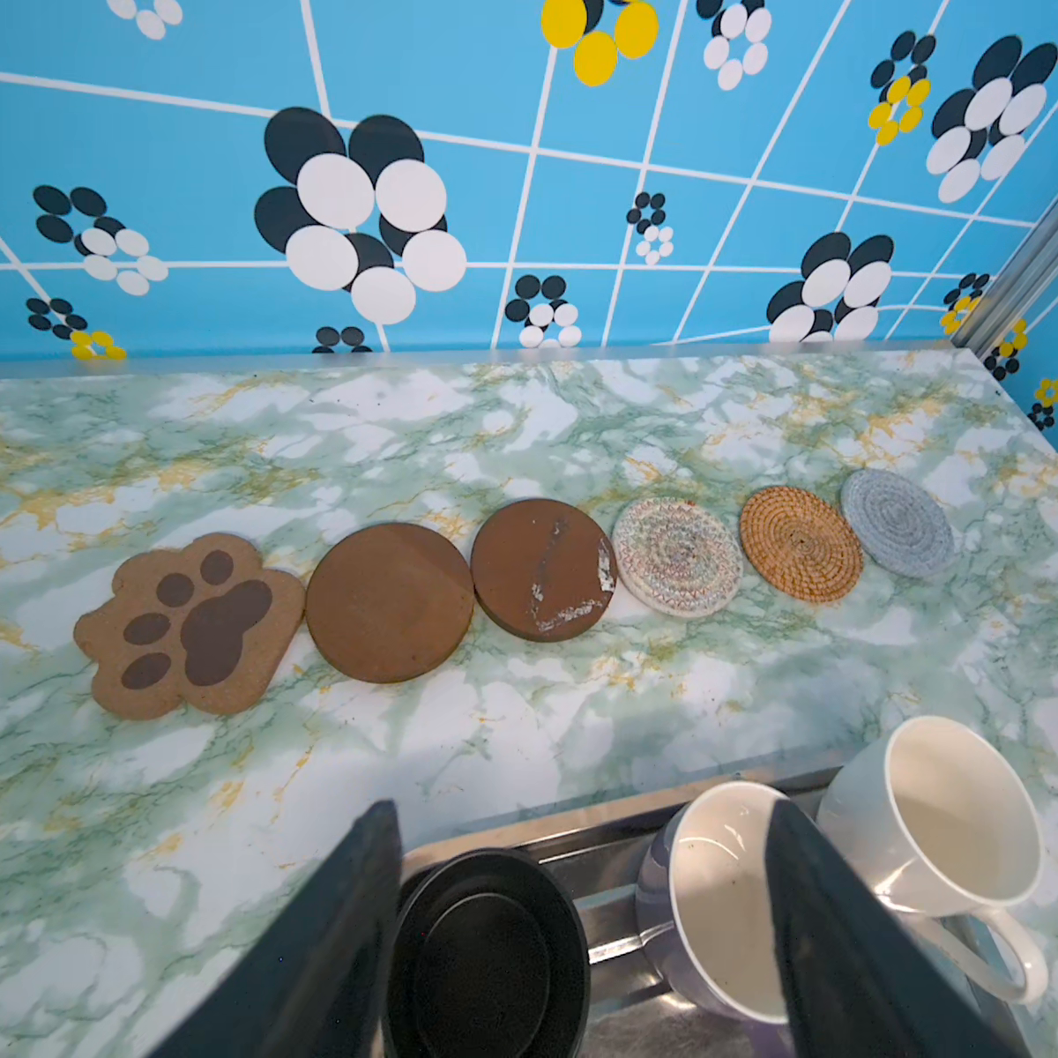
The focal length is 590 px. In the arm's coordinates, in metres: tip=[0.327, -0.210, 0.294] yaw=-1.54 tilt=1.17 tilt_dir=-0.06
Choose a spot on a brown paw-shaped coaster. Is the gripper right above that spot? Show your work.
Brown paw-shaped coaster: at (193, 629)
Going straight down, the gripper lands at: (473, 961)
Error right in the image ≈ -0.190 m
Error up in the image ≈ 0.158 m
Image right, in the arm's axes = (cos(yaw), sin(yaw)) = (cos(-1.54), sin(-1.54)) = (0.031, -1.000)
Image up, in the arm's axes = (-sin(yaw), cos(yaw)) = (1.000, 0.031)
Move = error right * image right + error up * image up = -0.190 * (0.031, -1.000) + 0.158 * (1.000, 0.031) = (0.152, 0.195) m
Target = tip + move = (0.327, -0.210) + (0.152, 0.195) = (0.479, -0.015) m
Length of the move = sqrt(0.152^2 + 0.195^2) = 0.247 m
Lined up (within 0.02 m)? 0.247 >= 0.02, so no
